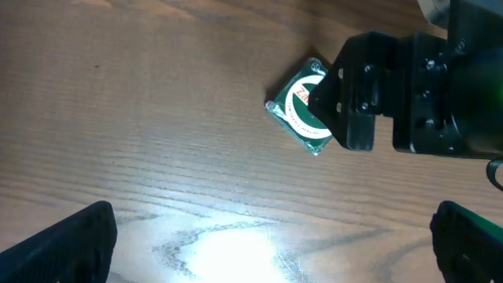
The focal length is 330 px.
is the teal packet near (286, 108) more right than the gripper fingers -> Yep
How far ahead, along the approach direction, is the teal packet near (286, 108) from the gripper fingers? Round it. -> The approach-axis offset between the TCP and the teal packet near (286, 108) is 19 cm.
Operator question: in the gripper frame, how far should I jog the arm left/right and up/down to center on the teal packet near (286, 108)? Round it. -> To center the teal packet near (286, 108) on the tool axis, the gripper moves 1 cm to the right and 6 cm down.
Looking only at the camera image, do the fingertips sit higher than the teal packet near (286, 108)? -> Nope.
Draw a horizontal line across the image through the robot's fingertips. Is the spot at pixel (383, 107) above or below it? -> In the image, the spot at pixel (383, 107) is above the robot's fingertips.
